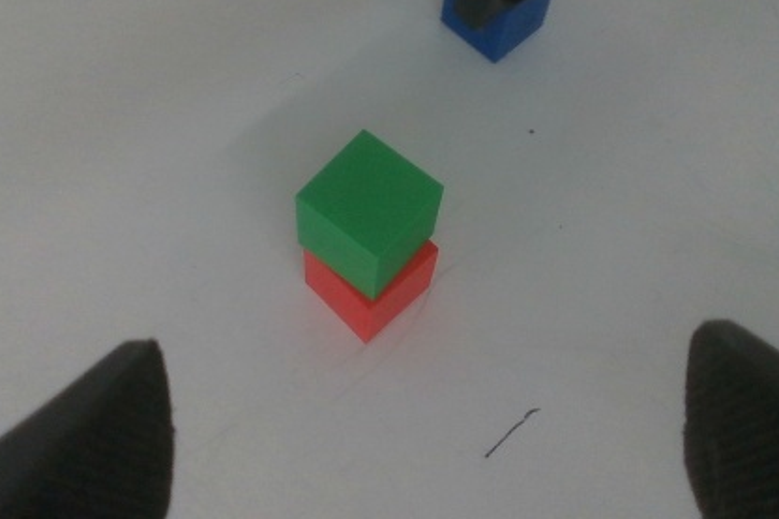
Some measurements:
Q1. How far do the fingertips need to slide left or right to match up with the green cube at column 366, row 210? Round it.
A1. left by 2 cm

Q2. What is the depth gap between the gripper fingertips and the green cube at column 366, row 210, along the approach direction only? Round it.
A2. 25 cm

